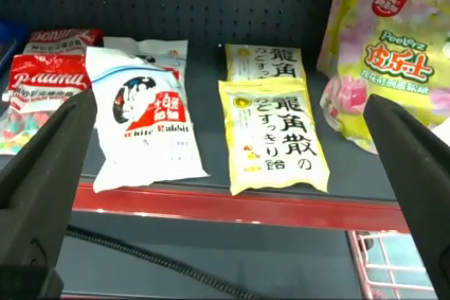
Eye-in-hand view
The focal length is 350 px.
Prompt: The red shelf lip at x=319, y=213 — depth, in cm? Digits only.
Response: 43.9

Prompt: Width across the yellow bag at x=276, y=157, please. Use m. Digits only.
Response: 0.121

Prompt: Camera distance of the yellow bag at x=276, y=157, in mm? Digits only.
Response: 447

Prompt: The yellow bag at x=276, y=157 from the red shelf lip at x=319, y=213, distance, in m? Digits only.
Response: 0.087

